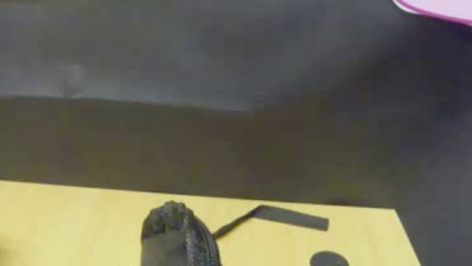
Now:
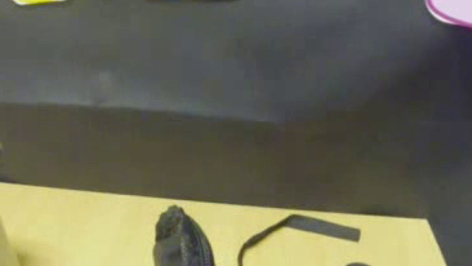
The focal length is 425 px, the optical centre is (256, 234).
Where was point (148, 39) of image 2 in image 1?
[119, 31]
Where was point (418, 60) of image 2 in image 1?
[383, 49]
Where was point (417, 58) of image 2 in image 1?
[382, 48]
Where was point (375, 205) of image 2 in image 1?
[343, 195]
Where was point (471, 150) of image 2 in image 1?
[437, 138]
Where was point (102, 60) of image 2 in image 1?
[73, 52]
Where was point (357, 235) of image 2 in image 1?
[326, 224]
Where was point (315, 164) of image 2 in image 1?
[282, 154]
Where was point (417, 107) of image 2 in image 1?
[382, 96]
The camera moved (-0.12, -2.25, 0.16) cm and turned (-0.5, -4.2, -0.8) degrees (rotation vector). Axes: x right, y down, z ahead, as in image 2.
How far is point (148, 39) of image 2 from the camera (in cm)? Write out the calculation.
Same point in image 1: (119, 31)
Lens distortion: too large to triangulate
Depth ≈ 50.2 cm
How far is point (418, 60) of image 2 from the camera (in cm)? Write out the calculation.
Same point in image 1: (383, 49)
Lens distortion: too large to triangulate
Depth ≈ 46.7 cm
